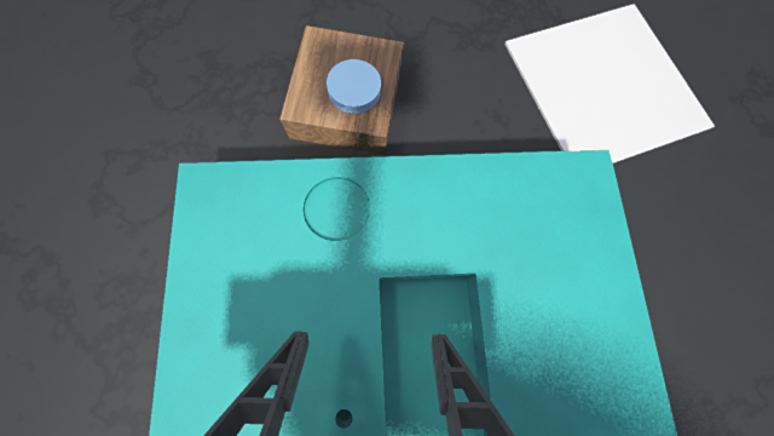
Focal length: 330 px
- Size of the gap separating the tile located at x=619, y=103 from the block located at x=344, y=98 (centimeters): 7.6 cm
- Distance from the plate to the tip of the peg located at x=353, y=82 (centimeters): 0.7 cm
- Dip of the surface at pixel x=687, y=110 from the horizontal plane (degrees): 0°
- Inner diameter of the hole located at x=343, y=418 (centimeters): 0.7 cm
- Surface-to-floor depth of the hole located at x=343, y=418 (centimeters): 1.0 cm
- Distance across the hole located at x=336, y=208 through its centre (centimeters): 3.1 cm
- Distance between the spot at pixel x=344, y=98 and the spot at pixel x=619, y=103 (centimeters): 18.2 cm
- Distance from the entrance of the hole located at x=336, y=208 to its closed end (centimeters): 0.3 cm
